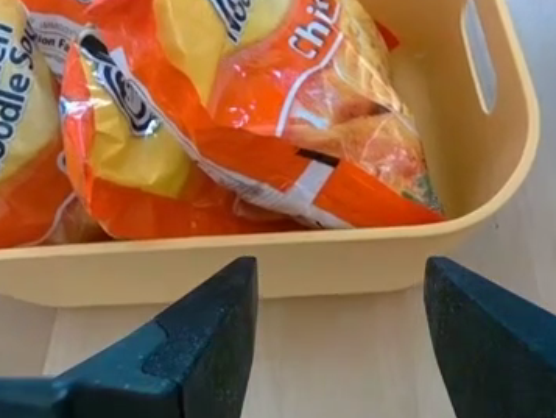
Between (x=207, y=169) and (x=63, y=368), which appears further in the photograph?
(x=63, y=368)

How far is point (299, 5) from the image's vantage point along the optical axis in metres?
0.15

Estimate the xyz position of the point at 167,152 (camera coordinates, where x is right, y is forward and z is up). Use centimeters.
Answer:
(-2.8, 12.9, 1.5)

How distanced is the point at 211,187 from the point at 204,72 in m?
0.04

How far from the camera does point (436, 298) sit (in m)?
0.10

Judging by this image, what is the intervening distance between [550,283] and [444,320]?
0.11 metres

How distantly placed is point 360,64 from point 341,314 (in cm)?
9.1

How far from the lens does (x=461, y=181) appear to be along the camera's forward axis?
7.33 inches

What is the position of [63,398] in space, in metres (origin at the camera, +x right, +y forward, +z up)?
(-0.015, 0.036, -0.013)

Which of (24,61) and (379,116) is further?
(24,61)

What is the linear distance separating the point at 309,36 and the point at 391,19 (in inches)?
3.49

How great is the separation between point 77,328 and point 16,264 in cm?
7.7

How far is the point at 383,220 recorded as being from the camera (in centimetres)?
13.3

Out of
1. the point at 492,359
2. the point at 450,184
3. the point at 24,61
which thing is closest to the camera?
the point at 492,359

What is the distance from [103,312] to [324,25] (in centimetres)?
14.0

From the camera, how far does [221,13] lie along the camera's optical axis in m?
0.11

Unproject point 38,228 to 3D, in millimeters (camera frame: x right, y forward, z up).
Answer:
(-73, 155, -6)

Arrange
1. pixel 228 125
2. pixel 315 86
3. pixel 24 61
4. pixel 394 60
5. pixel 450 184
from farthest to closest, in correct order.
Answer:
pixel 394 60 > pixel 450 184 > pixel 24 61 > pixel 315 86 > pixel 228 125

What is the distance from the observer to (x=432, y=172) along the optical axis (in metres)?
0.21

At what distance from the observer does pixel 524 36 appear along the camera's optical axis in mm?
239

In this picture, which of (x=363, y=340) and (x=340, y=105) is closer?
(x=340, y=105)

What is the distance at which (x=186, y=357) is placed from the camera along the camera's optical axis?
65mm

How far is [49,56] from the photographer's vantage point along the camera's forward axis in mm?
178
